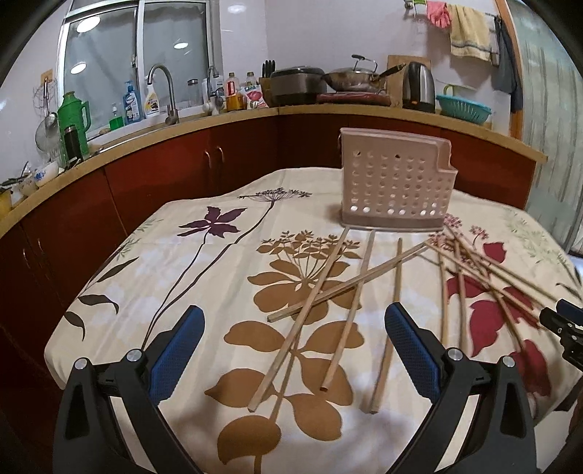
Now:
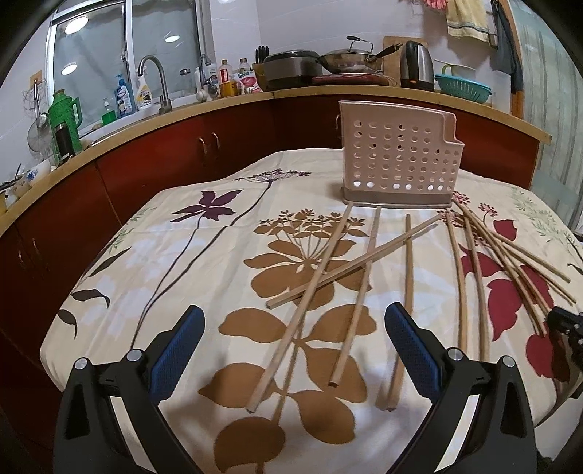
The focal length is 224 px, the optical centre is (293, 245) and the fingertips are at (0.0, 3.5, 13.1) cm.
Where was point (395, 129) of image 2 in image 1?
[391, 159]
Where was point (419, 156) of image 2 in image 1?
[413, 184]
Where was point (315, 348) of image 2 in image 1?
[309, 358]
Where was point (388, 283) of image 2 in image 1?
[377, 302]
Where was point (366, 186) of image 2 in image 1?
[362, 211]
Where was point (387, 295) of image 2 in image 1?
[376, 313]
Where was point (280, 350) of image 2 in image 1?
[278, 358]
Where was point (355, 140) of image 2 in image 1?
[353, 168]
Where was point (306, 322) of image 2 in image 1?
[302, 335]
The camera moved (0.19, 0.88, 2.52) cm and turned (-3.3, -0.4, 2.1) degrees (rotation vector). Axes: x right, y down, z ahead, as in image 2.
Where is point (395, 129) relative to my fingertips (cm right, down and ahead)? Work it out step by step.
Match in image 1: (391, 159)
Lens distortion: too large to triangulate
Estimated depth ≈ 22.9 cm
Right of the camera ≈ 12.7 cm
Down from the camera ≈ -14.3 cm
Offset = (right, down, depth) − fingertips = (12.7, -14.3, 22.9) − (0.0, 3.5, 13.1) = (12.7, -17.8, 9.8) cm
Between the fingers? no
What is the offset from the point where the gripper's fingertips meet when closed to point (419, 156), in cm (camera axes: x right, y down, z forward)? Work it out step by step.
Match in image 1: (413, 184)
Lens distortion: too large to triangulate
Estimated depth ≈ 24.6 cm
Right of the camera ≈ 16.8 cm
Down from the camera ≈ -11.7 cm
Offset = (right, down, depth) − fingertips = (16.8, -11.7, 24.6) − (0.0, 3.5, 13.1) = (16.8, -15.2, 11.5) cm
Between the fingers? no
